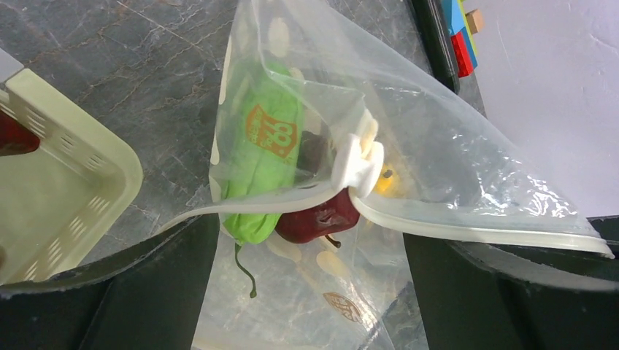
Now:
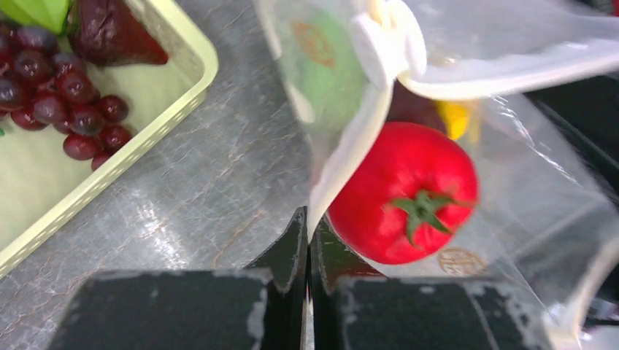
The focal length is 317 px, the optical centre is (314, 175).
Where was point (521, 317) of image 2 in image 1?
on the gripper
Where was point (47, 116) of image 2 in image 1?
out of view
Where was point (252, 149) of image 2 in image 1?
hidden
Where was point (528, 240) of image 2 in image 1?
hidden
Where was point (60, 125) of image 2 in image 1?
out of view
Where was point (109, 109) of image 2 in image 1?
out of view
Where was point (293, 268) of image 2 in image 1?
on the gripper
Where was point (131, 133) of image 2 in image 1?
out of view
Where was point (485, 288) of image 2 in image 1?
on the gripper
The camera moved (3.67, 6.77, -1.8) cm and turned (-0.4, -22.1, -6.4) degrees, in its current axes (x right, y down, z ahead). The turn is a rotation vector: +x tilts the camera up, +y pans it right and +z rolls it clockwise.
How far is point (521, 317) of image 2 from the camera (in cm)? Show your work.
Match in image 1: it moves with the camera, so can't triangulate
Depth ≈ 3.1 cm
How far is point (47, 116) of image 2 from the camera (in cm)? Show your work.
Match in image 1: out of view, so can't triangulate
Depth ≈ 20.1 cm
